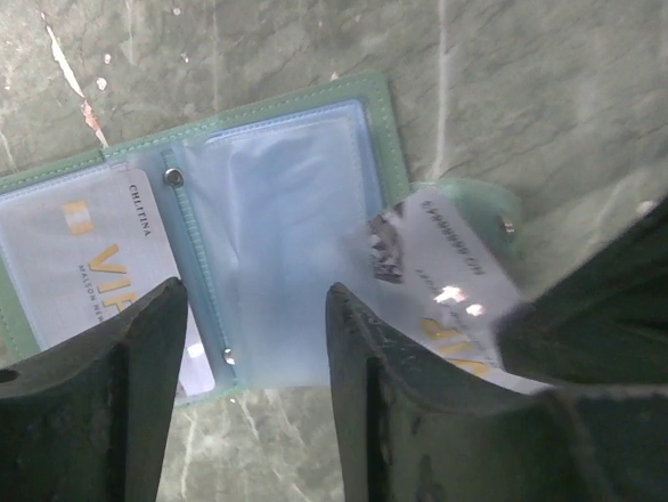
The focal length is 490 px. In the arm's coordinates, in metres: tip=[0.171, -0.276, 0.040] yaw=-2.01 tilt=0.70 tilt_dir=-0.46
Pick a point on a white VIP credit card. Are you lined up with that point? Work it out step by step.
White VIP credit card: at (76, 225)
Spot straight below the gripper: (258, 260)
Error right in the picture ~ -0.065 m
Error up in the picture ~ 0.012 m
Picture right, in the arm's axes = (cos(yaw), sin(yaw)) = (cos(-2.01), sin(-2.01)) = (-0.425, -0.905)
Picture up, in the arm's axes = (-sin(yaw), cos(yaw)) = (0.905, -0.425)
Move = error right * picture right + error up * picture up = -0.065 * (-0.425, -0.905) + 0.012 * (0.905, -0.425) = (0.038, 0.054) m
Goal = tip + move = (0.171, -0.276) + (0.038, 0.054) = (0.209, -0.222) m
Distance to move = sqrt(0.038**2 + 0.054**2) = 0.066 m
Lined up (within 0.02 m)? 0.066 >= 0.02, so no
